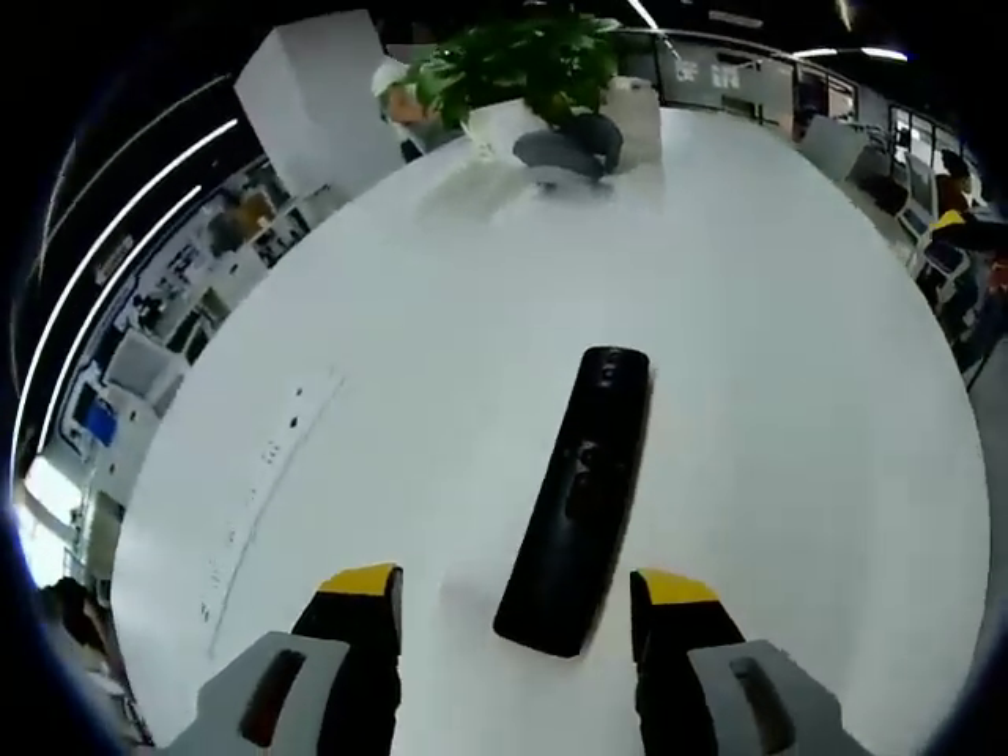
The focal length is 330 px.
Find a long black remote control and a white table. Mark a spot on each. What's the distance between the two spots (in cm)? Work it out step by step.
Long black remote control: at (577, 498), depth ≈ 14.1 cm
White table: at (394, 363), depth ≈ 23.9 cm
Difference across the image ≈ 14.1 cm
Depth difference = 23.9 - 14.1 = 9.8 cm
Distance = √(difference across the image² + depth difference²) = √(14.1² + 9.8²) = 17.2 cm
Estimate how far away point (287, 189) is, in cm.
185.3
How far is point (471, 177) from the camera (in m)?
0.490
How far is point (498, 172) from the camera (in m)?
0.470
